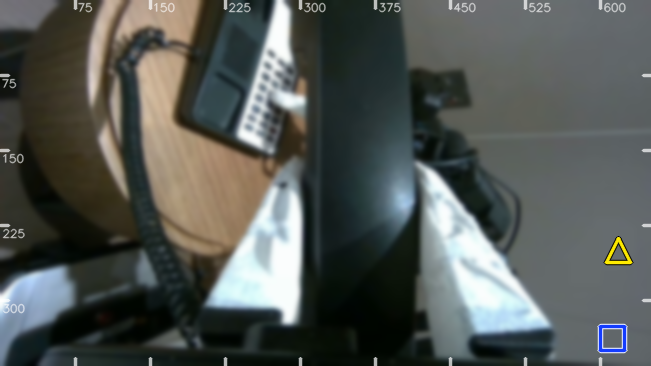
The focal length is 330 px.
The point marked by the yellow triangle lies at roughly 0.801 metres from the camera.
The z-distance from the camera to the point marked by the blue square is 0.775 metres.
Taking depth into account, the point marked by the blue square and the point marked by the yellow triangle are 0.206 metres apart.
